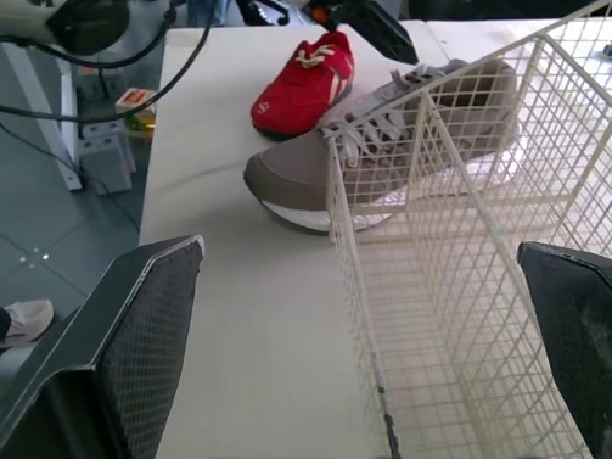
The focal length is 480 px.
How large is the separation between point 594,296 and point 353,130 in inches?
11.03

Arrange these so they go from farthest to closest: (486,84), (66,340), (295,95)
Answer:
(295,95)
(486,84)
(66,340)

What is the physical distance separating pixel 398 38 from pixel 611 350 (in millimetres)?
372

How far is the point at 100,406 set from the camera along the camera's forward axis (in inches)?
2.42

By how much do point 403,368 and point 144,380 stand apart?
0.289 metres

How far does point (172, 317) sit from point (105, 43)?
0.378m

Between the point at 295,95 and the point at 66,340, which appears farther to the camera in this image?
the point at 295,95

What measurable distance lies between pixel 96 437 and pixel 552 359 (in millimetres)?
77

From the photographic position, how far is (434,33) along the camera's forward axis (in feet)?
2.257

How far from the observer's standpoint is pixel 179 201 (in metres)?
0.449

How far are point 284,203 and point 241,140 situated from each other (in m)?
0.151

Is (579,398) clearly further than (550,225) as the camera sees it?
No

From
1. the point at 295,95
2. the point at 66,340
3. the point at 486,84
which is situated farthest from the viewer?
the point at 295,95

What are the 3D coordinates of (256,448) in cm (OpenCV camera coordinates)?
(-3.2, 13.8, 29.9)

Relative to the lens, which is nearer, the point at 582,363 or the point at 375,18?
the point at 582,363

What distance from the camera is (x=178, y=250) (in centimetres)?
9.0

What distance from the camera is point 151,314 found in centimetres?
7.5

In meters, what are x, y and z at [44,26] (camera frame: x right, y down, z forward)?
(-0.195, -0.151, 0.362)

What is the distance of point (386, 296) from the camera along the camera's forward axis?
377mm

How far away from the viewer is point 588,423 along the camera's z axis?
7.3 centimetres

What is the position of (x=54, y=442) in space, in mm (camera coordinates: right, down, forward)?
(-31, 26, 59)

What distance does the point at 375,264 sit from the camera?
0.398m

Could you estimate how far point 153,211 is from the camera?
44.0 centimetres
